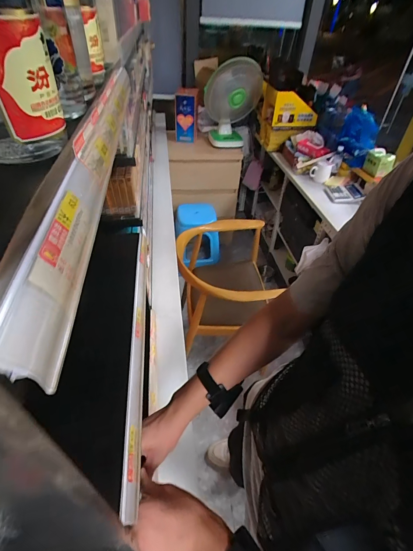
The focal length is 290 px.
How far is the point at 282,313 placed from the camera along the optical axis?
0.471 m

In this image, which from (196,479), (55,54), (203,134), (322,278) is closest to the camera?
(55,54)

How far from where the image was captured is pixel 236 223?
145.7 centimetres

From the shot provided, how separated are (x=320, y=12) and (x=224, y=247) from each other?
1627 mm

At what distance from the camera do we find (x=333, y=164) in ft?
4.816

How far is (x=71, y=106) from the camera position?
0.296m

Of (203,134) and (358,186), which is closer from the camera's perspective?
(358,186)

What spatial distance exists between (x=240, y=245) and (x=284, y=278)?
438mm

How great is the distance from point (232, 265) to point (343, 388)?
1330 mm

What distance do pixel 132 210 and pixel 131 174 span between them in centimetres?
9.0

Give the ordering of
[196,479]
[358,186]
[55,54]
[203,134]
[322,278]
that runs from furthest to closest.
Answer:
[203,134] → [358,186] → [196,479] → [322,278] → [55,54]

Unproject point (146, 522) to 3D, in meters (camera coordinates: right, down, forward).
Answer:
(-0.078, 0.321, 0.380)

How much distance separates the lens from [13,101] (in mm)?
185

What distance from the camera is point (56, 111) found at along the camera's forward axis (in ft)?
0.692

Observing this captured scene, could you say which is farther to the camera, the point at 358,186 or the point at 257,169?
the point at 257,169

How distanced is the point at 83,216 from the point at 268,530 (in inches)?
16.85

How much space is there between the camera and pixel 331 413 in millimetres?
300

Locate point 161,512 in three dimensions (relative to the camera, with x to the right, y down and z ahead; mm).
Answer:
(-59, 312, 384)

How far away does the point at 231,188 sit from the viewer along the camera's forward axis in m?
1.943

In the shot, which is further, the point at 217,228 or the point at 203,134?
the point at 203,134

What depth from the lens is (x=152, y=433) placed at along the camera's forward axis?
487 millimetres

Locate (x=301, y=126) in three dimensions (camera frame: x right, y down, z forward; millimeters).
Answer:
(518, -816, 1594)

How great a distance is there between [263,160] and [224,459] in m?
1.750
